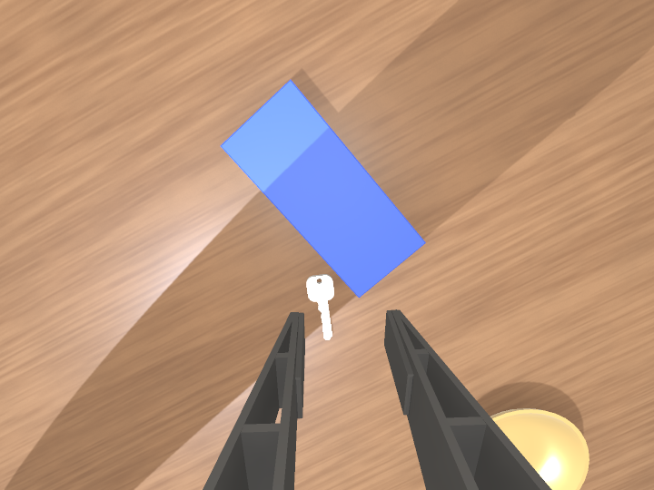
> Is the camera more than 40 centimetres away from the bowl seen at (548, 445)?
no
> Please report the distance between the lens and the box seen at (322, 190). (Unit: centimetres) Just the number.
22.1
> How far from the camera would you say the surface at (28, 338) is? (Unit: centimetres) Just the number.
25.8
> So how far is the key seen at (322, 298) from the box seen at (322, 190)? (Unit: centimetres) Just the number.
8.0
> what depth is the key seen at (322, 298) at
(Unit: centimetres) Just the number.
25.5
